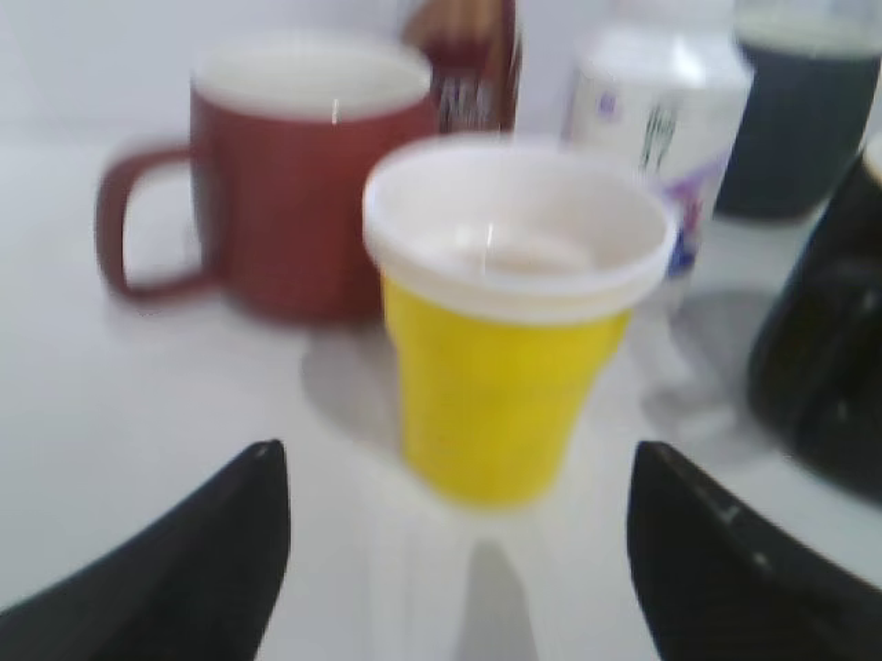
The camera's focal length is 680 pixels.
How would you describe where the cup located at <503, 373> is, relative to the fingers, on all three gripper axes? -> 1.1 cm to the right, 0.7 cm up and 3.0 cm forward from the fingertips.
